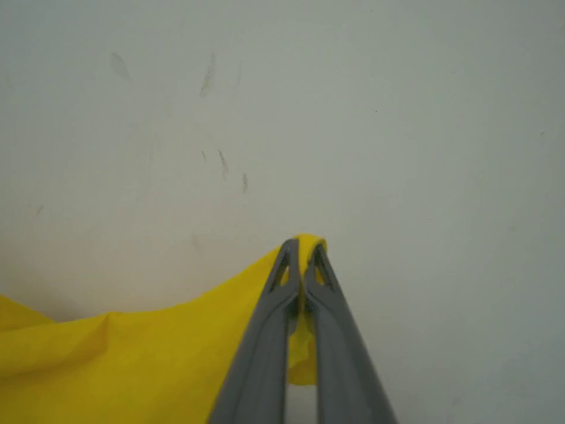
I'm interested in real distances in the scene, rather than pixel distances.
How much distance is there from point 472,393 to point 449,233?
0.512 feet

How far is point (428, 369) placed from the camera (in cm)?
24.4

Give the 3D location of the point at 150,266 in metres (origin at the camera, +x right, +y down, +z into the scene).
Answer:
(-0.111, 0.046, 0.252)

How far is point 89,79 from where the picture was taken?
234mm

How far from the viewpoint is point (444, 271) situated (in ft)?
0.75

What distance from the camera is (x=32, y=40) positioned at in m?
0.24

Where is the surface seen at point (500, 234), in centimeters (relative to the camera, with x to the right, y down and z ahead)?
(17.5, 1.8, 21.9)

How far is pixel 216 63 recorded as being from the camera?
226 mm

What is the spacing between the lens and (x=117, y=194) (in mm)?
233

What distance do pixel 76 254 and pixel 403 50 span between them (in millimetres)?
312

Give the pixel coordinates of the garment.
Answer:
(74,365)

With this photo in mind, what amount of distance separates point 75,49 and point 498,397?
47.3 centimetres

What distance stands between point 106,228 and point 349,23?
24.7cm

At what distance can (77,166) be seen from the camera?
231 mm

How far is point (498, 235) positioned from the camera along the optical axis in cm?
21.9
